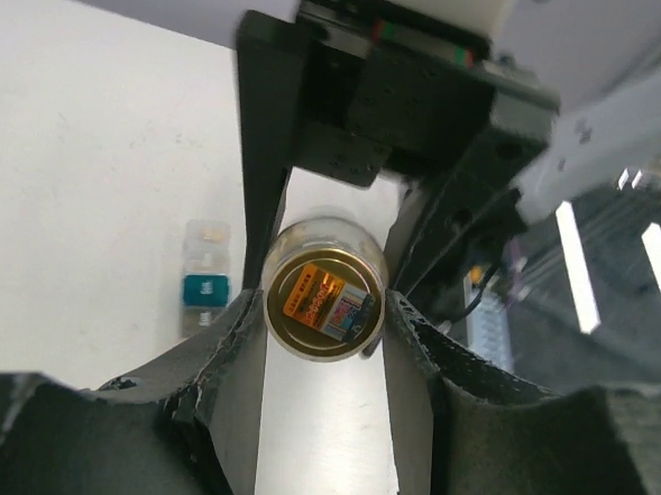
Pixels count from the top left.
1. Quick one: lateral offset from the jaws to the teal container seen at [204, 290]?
Left 0.106 m
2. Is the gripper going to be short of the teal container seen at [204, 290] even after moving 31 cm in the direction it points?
No
